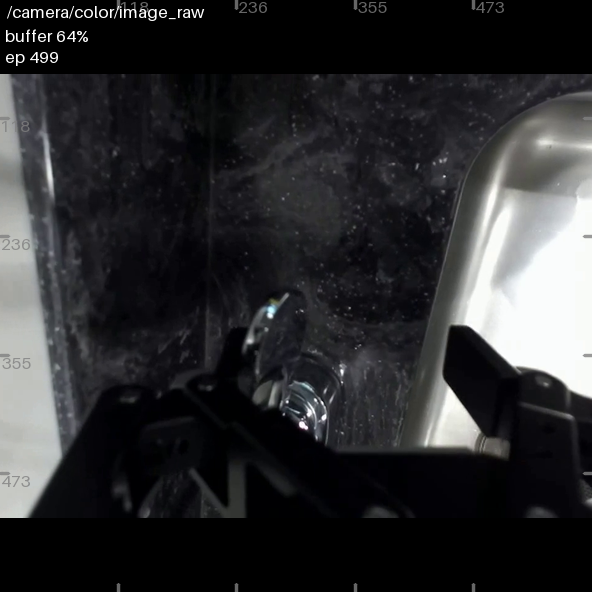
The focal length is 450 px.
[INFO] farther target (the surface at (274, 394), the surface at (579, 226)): the surface at (579, 226)
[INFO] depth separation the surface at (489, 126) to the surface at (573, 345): 0.158 metres
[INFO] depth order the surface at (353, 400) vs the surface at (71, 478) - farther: the surface at (353, 400)
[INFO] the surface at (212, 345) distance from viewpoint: 0.269 metres
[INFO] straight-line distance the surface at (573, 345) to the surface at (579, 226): 0.089 metres
